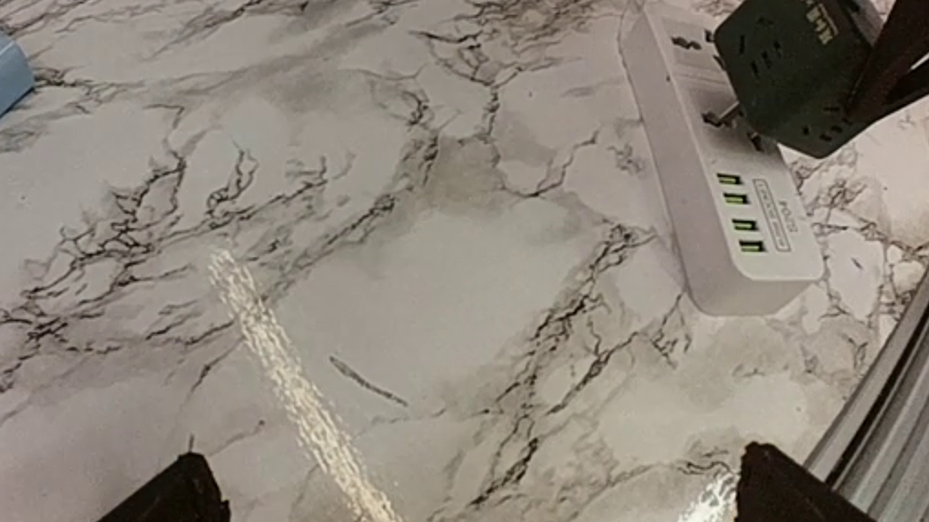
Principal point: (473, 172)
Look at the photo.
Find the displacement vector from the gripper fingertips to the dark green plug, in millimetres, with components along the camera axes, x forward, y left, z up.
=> (106, -116, 100)
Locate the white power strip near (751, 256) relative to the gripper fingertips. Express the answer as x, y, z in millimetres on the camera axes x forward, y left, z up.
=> (119, -102, 22)
